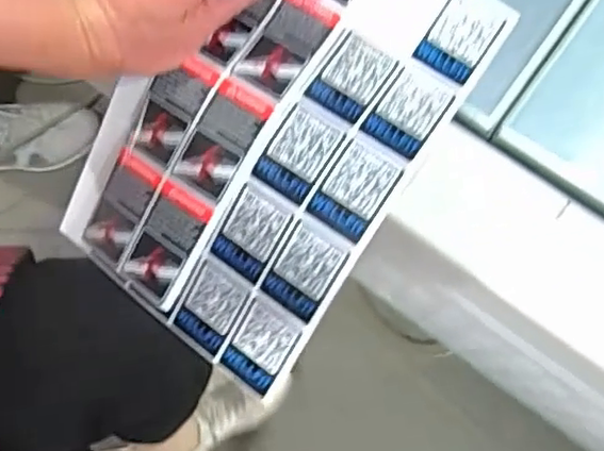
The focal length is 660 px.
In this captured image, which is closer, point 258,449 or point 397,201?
point 397,201

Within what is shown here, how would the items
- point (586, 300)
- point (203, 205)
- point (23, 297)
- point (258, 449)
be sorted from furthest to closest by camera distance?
point (258, 449)
point (23, 297)
point (203, 205)
point (586, 300)

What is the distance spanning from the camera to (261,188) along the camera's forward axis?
0.365 m

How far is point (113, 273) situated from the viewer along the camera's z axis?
1.339 feet

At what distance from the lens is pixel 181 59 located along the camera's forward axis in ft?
1.185

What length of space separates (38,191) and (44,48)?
93.5 centimetres

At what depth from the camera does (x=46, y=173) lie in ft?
3.899

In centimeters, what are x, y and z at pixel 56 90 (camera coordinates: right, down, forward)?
(-44.0, -24.3, 120.2)

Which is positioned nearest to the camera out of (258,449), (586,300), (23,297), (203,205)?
(586,300)

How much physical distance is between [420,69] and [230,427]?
615 millimetres

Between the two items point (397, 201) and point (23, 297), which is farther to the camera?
point (23, 297)

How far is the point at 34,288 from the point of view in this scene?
0.515m

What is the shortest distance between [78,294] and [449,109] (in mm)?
328

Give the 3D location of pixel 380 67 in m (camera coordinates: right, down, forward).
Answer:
(0.044, -0.089, 0.364)

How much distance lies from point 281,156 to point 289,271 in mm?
63

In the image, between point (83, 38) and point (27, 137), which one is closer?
point (83, 38)

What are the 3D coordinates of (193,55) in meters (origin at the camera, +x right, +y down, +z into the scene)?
(-0.060, -0.095, 0.367)

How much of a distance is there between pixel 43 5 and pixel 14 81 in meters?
0.970

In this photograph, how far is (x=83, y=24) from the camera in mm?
337

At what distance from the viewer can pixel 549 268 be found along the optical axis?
13.21 inches

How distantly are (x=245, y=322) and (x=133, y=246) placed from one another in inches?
3.14

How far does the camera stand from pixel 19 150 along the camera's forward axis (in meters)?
1.107

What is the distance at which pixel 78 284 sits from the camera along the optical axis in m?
0.527
